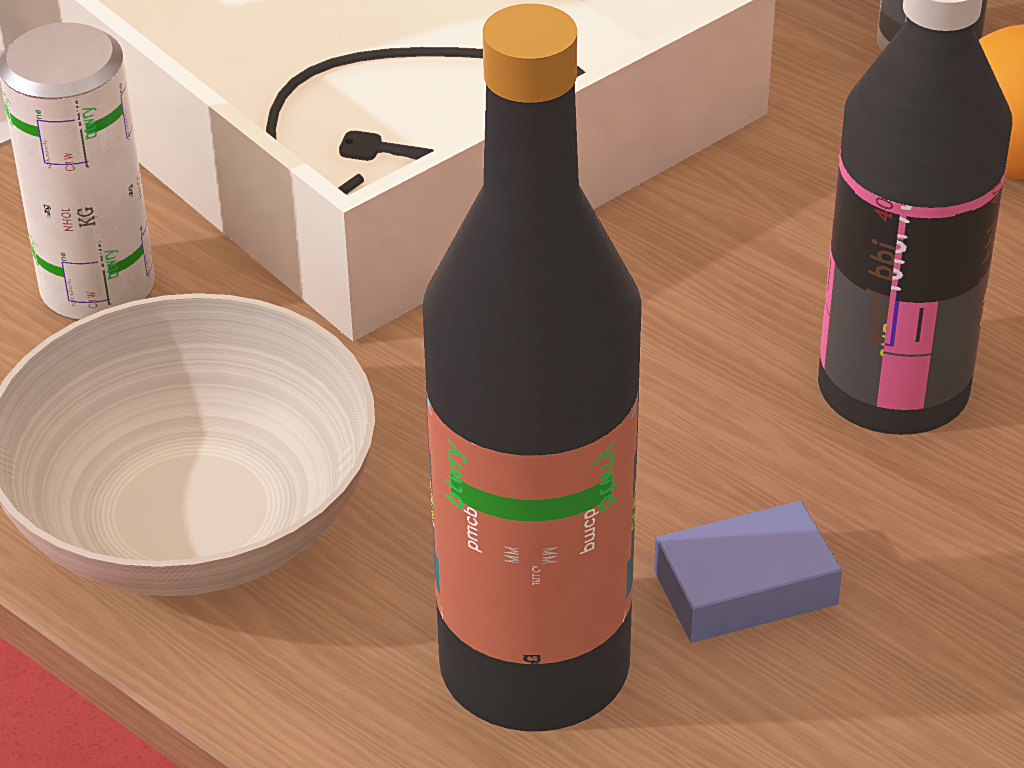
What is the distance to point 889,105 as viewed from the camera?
3.233 ft

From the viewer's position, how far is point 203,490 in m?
1.060

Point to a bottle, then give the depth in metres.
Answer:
[914,225], 1.006 metres

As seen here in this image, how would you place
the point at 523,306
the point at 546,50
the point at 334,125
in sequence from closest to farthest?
the point at 546,50
the point at 523,306
the point at 334,125

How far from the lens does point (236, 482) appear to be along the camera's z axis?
1.063 metres

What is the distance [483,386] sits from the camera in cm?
84.8

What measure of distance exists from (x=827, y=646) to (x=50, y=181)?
38.8cm

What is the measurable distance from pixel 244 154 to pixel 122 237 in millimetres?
67

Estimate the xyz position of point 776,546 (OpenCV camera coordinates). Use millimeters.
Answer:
(106, 65, 1008)

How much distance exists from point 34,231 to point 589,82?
259 millimetres

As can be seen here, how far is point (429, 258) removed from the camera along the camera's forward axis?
3.723 feet

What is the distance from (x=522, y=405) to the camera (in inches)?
33.44

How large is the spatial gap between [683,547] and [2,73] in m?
0.352

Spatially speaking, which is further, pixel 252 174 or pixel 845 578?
pixel 252 174

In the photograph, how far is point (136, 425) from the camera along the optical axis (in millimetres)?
1079

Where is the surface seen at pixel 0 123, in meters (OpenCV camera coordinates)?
(-0.256, -0.130, 1.252)

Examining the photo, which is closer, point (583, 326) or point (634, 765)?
point (583, 326)

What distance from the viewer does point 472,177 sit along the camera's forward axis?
112.4cm

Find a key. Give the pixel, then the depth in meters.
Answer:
[374,145], 1.226 meters
